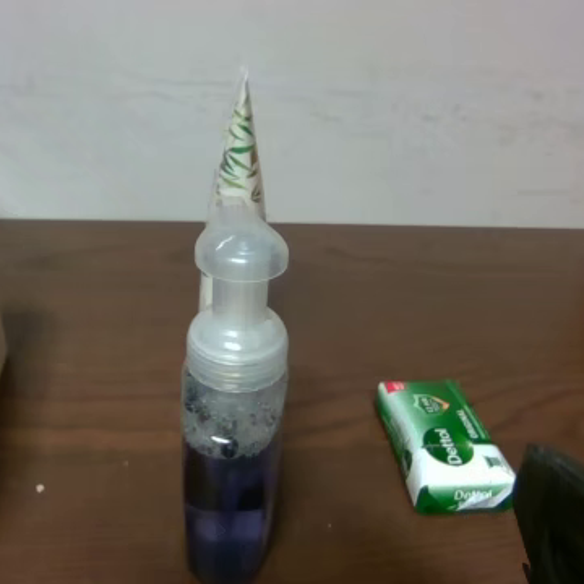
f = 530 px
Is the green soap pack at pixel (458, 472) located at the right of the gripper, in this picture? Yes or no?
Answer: Yes.
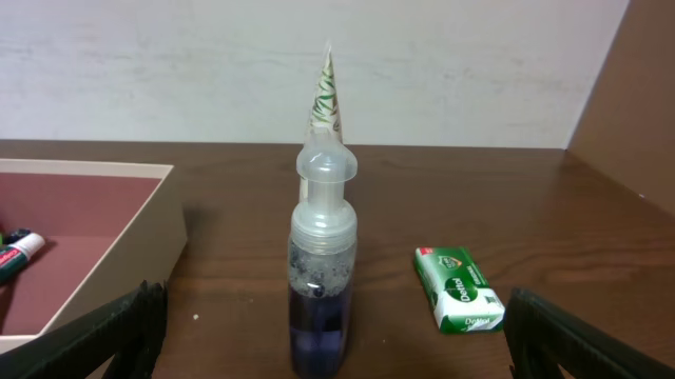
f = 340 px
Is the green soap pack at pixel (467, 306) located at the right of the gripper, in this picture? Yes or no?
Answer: Yes.
